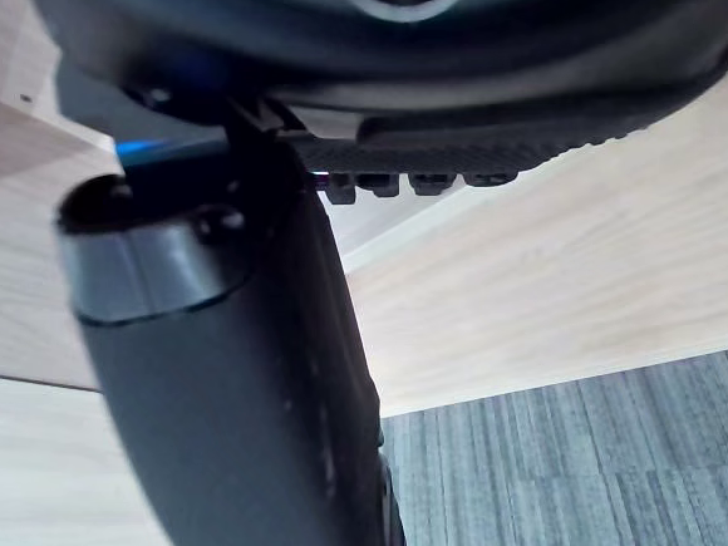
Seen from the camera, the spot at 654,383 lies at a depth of 41 cm.
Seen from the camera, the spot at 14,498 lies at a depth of 39 cm.
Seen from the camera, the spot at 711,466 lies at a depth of 36 cm.
